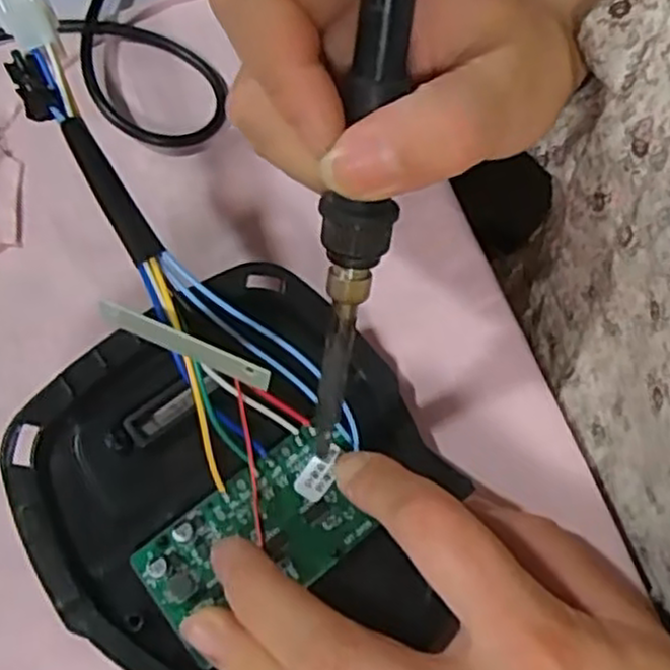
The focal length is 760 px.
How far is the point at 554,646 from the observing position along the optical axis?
18.9 centimetres

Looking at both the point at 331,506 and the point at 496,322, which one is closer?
the point at 331,506

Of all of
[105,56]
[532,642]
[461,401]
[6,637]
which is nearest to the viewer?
[532,642]

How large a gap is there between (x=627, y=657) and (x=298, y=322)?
0.437 feet

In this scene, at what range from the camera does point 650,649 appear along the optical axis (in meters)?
0.200

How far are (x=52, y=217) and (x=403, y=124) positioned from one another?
0.549ft

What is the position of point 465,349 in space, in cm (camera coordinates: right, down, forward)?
(4.8, 0.5, 27.7)

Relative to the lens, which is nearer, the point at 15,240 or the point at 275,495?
the point at 275,495

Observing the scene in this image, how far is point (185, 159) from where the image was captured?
0.301m

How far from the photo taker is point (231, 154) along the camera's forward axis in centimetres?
30.4

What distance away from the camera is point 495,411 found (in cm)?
27.0

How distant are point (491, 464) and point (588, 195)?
0.096 m

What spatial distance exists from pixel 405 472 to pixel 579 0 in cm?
16.0

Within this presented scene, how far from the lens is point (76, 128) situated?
0.222 m

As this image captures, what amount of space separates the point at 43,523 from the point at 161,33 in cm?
21.4

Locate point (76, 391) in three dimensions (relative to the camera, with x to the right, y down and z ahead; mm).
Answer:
(-76, 17, 220)

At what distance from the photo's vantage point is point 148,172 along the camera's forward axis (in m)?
0.300

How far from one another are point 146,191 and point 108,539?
0.135 metres

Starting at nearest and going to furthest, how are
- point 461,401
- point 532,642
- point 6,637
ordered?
point 532,642 < point 6,637 < point 461,401

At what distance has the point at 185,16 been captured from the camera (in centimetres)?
32.8

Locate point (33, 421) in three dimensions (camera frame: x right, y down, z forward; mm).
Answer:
(-87, 25, 218)

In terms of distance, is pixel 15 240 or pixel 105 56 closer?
pixel 15 240

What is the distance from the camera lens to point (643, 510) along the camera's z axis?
25.1 cm
